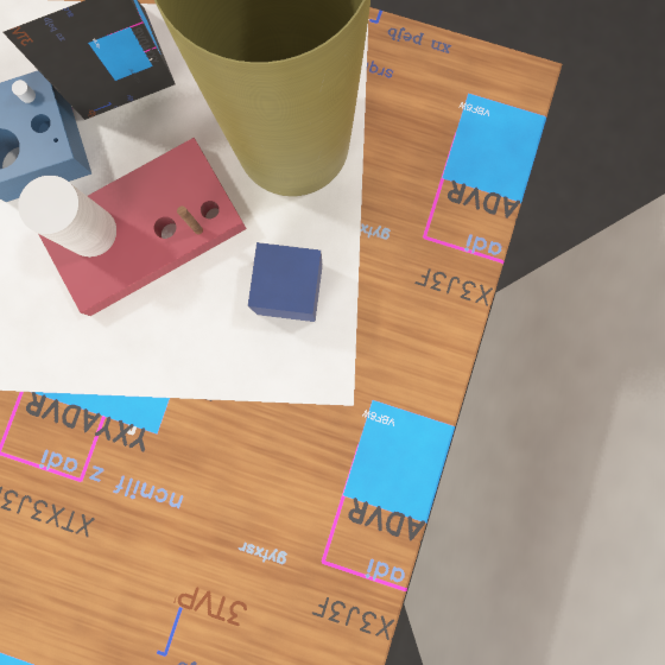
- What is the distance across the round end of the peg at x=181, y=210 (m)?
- 0.007 m.
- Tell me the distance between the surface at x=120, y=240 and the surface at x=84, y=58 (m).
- 0.138 m.
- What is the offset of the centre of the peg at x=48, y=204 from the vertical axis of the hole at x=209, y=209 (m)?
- 0.100 m.
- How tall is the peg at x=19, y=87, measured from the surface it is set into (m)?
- 0.012 m.
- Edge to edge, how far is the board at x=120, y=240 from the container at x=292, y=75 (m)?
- 0.023 m.
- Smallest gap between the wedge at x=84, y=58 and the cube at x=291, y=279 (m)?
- 0.178 m.
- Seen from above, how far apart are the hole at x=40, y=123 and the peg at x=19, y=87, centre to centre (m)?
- 0.027 m.
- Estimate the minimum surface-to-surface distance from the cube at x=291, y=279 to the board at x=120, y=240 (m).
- 0.030 m.
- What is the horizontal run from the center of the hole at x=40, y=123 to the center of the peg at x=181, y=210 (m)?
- 0.155 m.
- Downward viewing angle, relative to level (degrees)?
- 84 deg.
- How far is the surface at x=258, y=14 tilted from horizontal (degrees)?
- 88 deg.
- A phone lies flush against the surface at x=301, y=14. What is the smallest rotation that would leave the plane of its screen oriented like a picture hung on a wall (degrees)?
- 2 deg.
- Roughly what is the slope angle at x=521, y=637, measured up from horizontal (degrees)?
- 90 deg.
